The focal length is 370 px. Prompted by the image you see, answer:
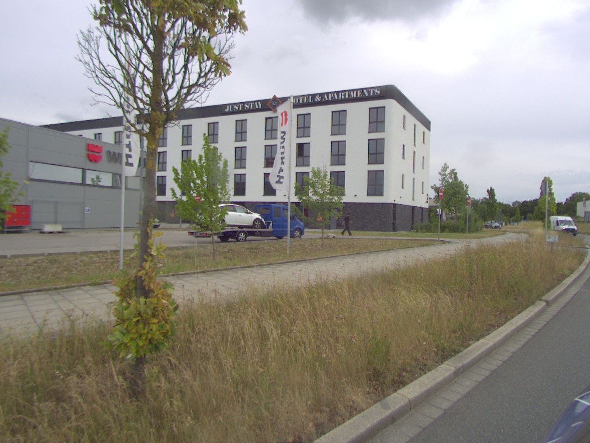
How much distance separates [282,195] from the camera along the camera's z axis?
4187 cm

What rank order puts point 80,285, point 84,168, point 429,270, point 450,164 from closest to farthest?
point 80,285 → point 429,270 → point 84,168 → point 450,164

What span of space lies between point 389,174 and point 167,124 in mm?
36069

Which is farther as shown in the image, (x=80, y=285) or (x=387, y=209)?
(x=387, y=209)

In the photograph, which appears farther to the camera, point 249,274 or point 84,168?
point 84,168

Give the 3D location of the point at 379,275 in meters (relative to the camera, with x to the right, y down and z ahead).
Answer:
(1.74, 1.08, 7.57)

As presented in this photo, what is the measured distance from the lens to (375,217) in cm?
3783

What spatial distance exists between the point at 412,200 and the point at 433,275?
121ft

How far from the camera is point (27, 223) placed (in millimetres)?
22741

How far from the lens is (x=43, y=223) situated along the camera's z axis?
24219 mm

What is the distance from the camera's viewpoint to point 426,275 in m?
7.74

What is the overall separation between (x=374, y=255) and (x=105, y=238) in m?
16.2

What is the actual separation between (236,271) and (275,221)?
14697 mm

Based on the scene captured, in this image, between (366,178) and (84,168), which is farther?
(366,178)

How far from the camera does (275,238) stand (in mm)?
22487

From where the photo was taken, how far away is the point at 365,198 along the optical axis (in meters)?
38.2

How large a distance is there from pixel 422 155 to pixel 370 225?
1478cm

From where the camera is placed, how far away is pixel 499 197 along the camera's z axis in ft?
216

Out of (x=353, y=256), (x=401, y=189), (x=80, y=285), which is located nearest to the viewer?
(x=80, y=285)

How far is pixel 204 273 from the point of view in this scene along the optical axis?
799 cm

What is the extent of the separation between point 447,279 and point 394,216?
103 feet

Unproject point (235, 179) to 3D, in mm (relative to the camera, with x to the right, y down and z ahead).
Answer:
(-7293, -4868, 44627)

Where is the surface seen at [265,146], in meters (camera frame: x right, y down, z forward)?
(-3.47, -8.51, 42.93)
